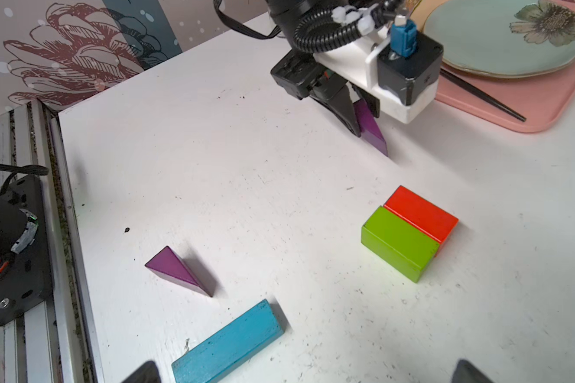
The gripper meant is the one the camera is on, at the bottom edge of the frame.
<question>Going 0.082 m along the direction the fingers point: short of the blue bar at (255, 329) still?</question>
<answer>yes</answer>
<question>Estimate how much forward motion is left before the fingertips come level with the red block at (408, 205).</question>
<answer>about 0.179 m</answer>
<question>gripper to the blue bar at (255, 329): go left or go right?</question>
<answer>left</answer>
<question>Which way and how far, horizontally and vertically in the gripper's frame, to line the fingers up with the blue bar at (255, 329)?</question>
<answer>left by 0.044 m; down by 0.106 m</answer>
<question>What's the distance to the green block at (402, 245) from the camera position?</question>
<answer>about 0.249 m</answer>
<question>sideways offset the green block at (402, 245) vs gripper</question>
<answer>right by 0.080 m</answer>
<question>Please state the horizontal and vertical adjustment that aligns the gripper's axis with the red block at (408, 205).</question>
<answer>right by 0.092 m; down by 0.029 m</answer>
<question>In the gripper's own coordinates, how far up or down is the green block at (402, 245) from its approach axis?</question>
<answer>down by 0.049 m</answer>
